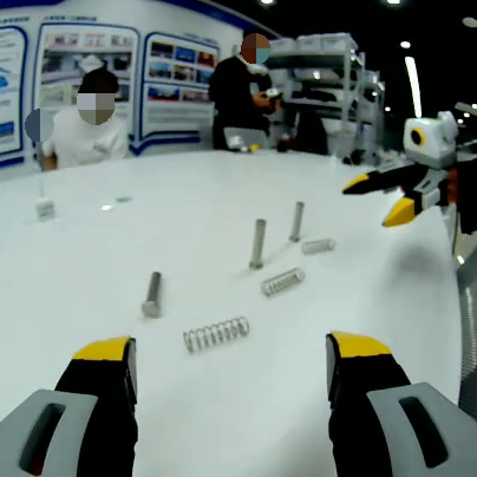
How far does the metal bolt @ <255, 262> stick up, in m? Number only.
0.054
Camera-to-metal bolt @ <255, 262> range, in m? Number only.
0.284
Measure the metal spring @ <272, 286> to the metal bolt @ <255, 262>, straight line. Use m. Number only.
0.048
